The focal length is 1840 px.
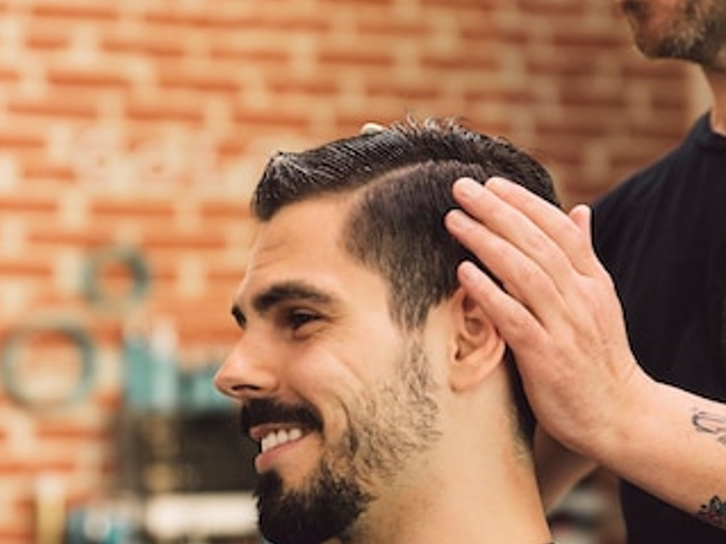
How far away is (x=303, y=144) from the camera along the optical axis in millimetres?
5715

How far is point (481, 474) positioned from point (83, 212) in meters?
3.87

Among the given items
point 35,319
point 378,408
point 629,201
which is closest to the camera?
point 378,408

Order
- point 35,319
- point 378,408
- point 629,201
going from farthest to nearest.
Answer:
point 35,319 → point 629,201 → point 378,408

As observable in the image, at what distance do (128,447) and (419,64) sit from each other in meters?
1.57

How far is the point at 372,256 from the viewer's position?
167 centimetres

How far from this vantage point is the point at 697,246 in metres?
1.81

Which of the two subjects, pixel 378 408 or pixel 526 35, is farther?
pixel 526 35

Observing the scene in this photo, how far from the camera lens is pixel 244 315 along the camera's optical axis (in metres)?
1.71

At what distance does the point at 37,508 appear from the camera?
524cm

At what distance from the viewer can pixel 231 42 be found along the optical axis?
5.65m

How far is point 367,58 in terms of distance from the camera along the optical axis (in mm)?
5829

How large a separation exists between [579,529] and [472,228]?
4261mm

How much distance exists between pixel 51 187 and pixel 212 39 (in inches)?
27.3

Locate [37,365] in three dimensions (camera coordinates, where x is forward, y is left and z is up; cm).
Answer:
(531, 94, -27)

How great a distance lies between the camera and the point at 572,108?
6036 millimetres

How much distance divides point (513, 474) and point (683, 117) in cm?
468

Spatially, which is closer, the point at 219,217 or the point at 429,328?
the point at 429,328

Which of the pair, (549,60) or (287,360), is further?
(549,60)

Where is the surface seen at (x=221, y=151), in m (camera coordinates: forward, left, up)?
(5.60, 0.43, 0.37)

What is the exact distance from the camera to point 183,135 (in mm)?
5543

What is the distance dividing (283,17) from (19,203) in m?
1.03

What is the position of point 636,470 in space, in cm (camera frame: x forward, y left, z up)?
(149, -22, -16)
